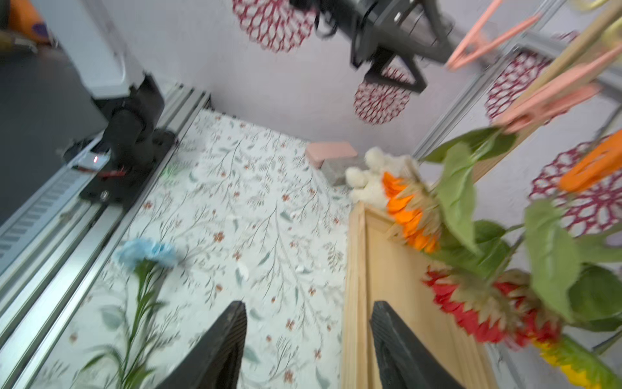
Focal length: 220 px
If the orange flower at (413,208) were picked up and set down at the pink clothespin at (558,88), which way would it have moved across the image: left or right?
right

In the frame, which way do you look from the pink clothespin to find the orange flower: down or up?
down

